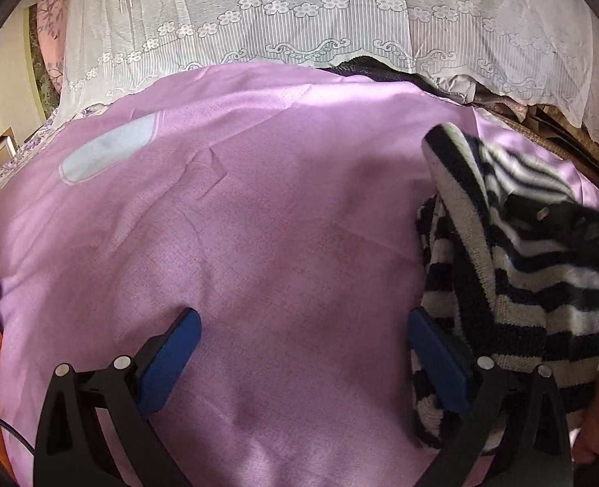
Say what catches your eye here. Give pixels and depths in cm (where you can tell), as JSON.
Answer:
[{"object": "white lace curtain", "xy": [305, 22]}, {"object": "wide lilac sheet", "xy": [264, 227], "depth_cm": 14.5}]

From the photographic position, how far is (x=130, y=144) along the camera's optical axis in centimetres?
21.5

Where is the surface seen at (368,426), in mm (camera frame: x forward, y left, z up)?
(79, -28, -76)

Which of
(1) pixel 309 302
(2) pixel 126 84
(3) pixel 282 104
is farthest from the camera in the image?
(2) pixel 126 84

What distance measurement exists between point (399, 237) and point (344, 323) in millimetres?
69

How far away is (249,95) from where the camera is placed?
252 mm

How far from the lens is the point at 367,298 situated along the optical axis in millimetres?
120

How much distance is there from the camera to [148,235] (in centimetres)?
13.2

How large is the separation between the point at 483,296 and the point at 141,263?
173mm

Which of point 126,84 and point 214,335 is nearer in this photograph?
point 214,335

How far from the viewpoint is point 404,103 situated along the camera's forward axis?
0.995 feet

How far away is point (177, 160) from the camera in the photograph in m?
0.181

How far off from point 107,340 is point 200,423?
0.210 ft

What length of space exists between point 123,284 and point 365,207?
0.159 metres

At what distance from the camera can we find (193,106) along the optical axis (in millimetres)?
232

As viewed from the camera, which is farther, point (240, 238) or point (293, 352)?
point (240, 238)

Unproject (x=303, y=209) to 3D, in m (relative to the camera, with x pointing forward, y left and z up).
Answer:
(0.159, -0.003, 0.022)

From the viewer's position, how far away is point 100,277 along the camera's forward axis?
11.4 cm
